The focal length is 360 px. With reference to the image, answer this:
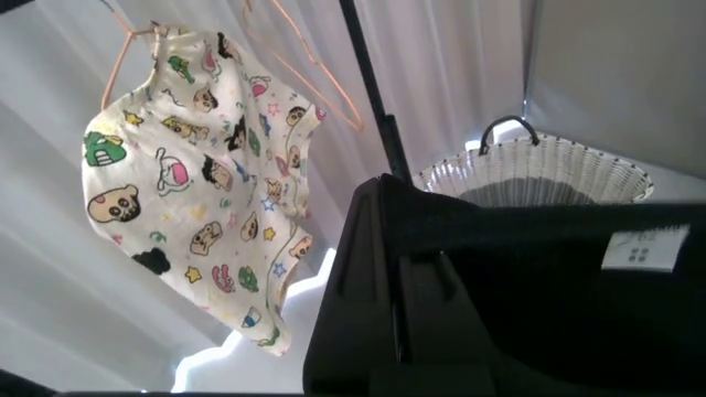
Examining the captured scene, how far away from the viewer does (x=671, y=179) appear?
48.70 inches

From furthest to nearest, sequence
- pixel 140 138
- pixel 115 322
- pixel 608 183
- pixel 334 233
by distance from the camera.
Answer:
pixel 334 233
pixel 115 322
pixel 608 183
pixel 140 138

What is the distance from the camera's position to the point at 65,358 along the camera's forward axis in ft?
3.437

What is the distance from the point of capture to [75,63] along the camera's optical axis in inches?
29.86

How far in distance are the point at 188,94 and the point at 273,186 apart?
226 millimetres

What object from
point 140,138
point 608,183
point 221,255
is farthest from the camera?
point 608,183

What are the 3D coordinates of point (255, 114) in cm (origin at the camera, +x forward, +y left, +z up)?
(66.3, 17.5, 16.3)

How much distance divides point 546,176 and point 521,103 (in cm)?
74.6

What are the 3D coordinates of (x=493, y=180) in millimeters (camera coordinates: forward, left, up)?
(1028, -409, 64)

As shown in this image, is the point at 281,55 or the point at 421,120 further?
the point at 421,120

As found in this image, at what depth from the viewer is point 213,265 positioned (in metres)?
0.500

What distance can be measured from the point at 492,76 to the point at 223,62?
3.945ft

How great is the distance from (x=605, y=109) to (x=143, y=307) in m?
1.763

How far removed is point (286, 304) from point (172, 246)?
945mm

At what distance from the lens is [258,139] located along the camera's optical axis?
0.657 metres

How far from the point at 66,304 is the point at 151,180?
2.781ft

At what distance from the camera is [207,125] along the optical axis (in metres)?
0.502

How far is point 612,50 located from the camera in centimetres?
123.3

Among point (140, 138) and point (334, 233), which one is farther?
point (334, 233)

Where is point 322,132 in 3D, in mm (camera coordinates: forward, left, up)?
(1159, 89, 224)

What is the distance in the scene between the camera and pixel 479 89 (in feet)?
4.765

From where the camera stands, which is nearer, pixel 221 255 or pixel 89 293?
pixel 221 255

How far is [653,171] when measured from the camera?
4.190 ft
